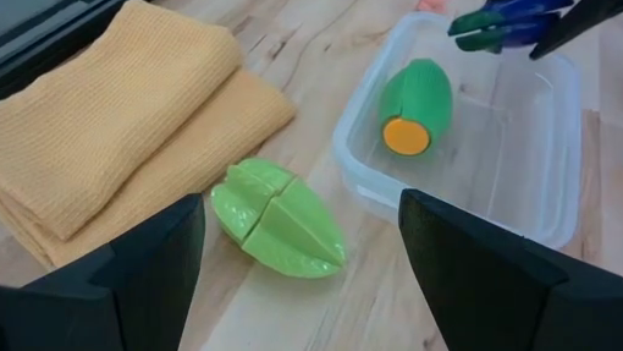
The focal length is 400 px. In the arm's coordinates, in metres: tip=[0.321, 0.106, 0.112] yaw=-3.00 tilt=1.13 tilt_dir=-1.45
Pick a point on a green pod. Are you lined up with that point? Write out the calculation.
Green pod: pixel (275, 217)
Going straight down, the gripper lands at: (271, 348)
Offset right in the picture ≈ 0.000 m
Offset up in the picture ≈ 0.051 m
Picture right, in the arm's axes = (cos(yaw), sin(yaw)) = (cos(-3.00), sin(-3.00)) = (-0.990, -0.141)
Picture up, in the arm's axes = (-sin(yaw), cos(yaw)) = (0.141, -0.990)
Move = offset right * picture right + offset up * picture up = 0.000 * (-0.990, -0.141) + 0.051 * (0.141, -0.990) = (0.007, -0.050) m
Target = tip + move = (0.321, 0.106) + (0.007, -0.050) = (0.328, 0.056) m
Distance to move = sqrt(0.007^2 + (-0.050)^2) = 0.050 m
Lined up (within 0.02 m)? 0.050 >= 0.02, so no
